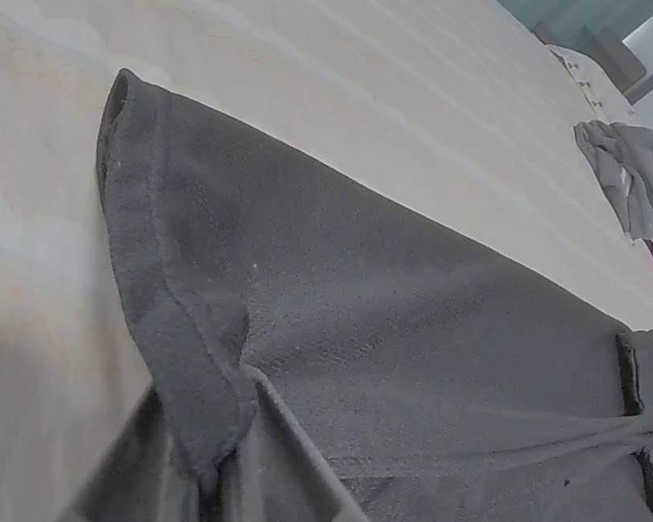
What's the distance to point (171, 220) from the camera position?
11.0cm
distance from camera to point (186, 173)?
12.1cm
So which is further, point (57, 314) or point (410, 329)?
Point (410, 329)
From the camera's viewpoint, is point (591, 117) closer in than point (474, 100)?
No
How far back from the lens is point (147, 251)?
10.0cm
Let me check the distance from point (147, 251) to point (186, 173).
3.3cm
